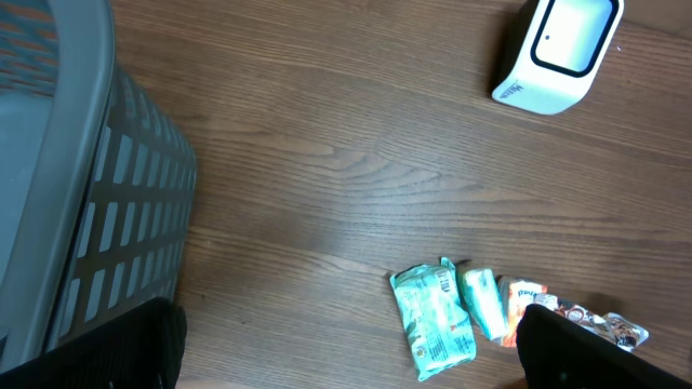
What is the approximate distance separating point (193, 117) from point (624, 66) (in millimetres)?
542

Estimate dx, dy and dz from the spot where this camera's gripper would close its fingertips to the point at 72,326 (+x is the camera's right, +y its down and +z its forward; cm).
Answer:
(-12.4, 2.6, 6.2)

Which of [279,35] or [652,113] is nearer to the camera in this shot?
[279,35]

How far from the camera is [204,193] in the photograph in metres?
0.391

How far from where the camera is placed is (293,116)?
1.328ft

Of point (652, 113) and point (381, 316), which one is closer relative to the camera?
point (381, 316)

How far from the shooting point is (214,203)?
1.286 feet

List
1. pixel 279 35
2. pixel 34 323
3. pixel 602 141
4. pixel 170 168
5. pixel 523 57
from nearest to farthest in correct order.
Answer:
pixel 34 323, pixel 170 168, pixel 523 57, pixel 279 35, pixel 602 141

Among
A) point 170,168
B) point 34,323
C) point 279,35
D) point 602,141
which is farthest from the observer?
point 602,141

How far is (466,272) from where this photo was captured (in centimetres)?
38.0

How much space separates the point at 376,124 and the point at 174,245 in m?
0.251

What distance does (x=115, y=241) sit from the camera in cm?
19.1

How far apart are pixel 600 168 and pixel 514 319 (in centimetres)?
22.6

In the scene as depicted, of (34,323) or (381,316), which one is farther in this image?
(381,316)

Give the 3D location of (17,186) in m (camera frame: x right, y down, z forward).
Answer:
(-0.342, -0.009, 0.360)

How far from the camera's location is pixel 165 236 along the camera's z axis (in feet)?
0.952

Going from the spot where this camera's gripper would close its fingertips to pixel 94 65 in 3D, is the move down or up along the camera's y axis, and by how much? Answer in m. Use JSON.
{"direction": "up", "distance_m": 0.080}

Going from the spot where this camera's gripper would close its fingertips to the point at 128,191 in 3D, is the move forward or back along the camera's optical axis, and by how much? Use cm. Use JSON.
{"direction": "forward", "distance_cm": 10.3}

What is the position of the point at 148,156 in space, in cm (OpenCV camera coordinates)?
(-12.6, -2.5, 22.1)

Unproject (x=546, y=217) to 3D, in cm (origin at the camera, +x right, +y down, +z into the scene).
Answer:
(24.6, 2.8, 43.4)

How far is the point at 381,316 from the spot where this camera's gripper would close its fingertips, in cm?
33.2

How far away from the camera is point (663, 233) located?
45.0 centimetres

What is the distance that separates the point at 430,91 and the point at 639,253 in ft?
1.117

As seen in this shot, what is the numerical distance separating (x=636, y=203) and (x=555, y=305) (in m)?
0.187

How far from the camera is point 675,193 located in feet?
1.488

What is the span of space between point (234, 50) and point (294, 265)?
10.06 inches

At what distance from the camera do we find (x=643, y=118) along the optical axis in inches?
17.80
